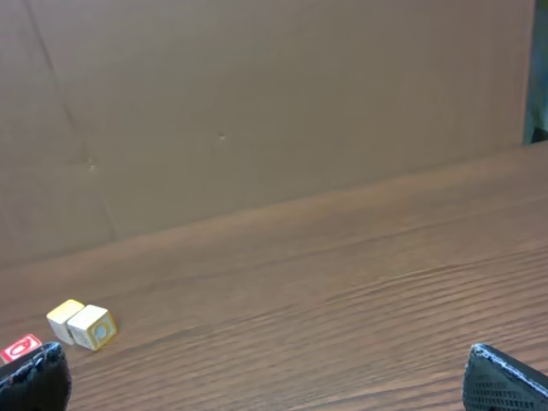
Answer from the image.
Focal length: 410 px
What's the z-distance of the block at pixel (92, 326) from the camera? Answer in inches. The block at pixel (92, 326) sits about 15.6 in away.
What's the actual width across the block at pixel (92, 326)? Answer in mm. Probably around 42 mm.
